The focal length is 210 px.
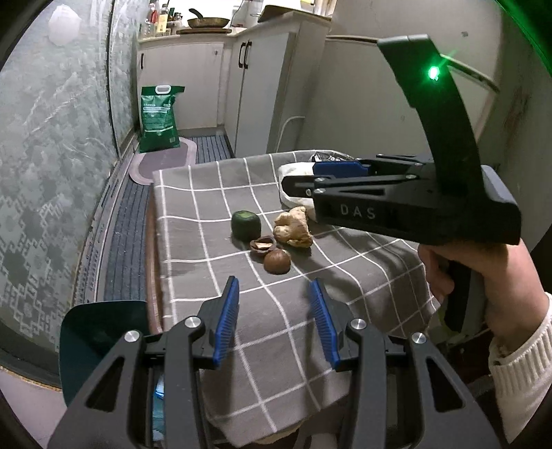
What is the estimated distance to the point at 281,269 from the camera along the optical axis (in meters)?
0.161

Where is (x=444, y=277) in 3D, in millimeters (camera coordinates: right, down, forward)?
(123, 35, 114)

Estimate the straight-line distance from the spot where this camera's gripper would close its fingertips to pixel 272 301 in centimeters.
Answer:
1.3

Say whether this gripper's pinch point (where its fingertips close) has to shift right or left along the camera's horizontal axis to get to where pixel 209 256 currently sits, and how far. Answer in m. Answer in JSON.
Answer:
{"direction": "left", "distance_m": 0.053}

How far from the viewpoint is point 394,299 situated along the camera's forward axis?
6.14 inches

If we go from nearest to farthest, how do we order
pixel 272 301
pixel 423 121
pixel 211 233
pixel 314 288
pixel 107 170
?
pixel 423 121 → pixel 314 288 → pixel 272 301 → pixel 211 233 → pixel 107 170

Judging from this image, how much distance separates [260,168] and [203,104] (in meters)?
1.248

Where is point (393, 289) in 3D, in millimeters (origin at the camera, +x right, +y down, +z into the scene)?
(104, 53, 159)

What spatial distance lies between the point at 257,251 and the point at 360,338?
11.6 centimetres

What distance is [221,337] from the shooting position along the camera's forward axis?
0.244 ft

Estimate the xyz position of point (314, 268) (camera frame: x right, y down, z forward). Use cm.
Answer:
(3.2, 3.2, 16.8)

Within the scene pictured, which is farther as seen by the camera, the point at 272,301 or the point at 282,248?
the point at 282,248

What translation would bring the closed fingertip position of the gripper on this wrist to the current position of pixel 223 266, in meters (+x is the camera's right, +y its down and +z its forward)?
(-0.040, -0.005, 0.032)

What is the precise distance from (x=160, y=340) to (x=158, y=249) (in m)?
0.098

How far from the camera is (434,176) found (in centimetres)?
9.6

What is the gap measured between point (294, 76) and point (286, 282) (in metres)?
0.520

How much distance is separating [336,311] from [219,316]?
5.1 cm

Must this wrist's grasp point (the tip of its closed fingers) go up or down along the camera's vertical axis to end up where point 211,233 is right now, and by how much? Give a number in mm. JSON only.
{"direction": "up", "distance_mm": 31}

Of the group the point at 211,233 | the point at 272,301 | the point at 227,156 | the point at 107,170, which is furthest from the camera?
the point at 227,156

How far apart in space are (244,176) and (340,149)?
0.253 m

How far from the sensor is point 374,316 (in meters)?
0.145

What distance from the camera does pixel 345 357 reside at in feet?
0.198

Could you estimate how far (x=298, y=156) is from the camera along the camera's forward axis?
26.0 centimetres

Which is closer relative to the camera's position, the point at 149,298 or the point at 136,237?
the point at 149,298

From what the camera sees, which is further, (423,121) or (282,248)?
(282,248)

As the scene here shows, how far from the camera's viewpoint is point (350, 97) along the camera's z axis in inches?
12.95

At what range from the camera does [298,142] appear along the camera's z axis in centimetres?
56.7
